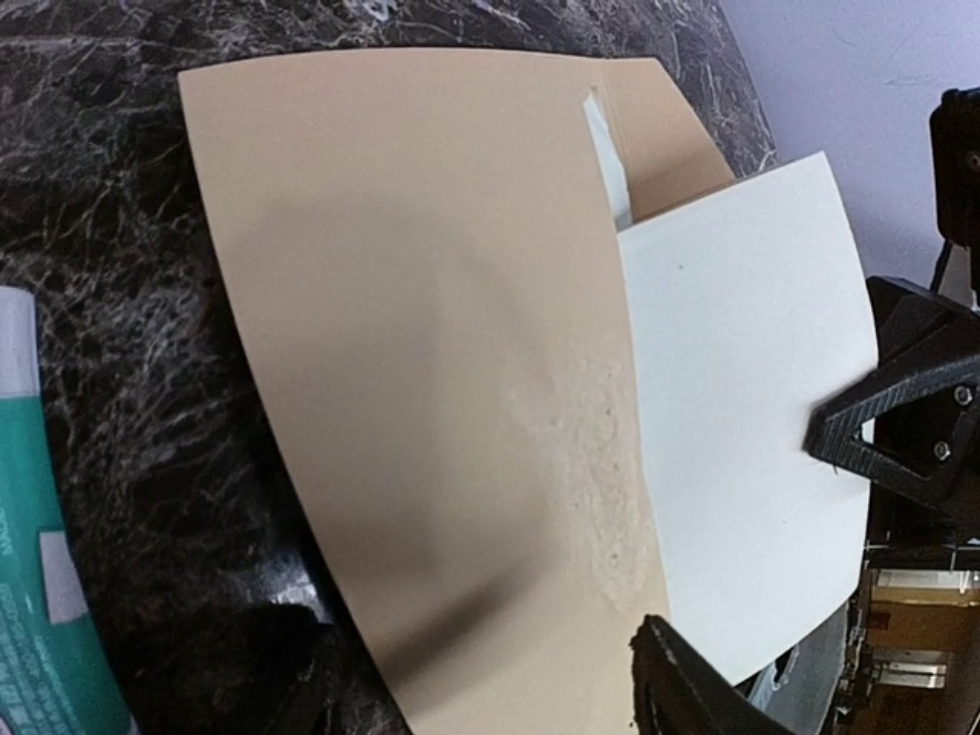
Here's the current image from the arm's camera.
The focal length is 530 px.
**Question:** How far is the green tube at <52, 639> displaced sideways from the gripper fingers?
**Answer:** Left by 0.057 meters.

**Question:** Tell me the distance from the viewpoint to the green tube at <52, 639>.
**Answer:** 0.046 meters.

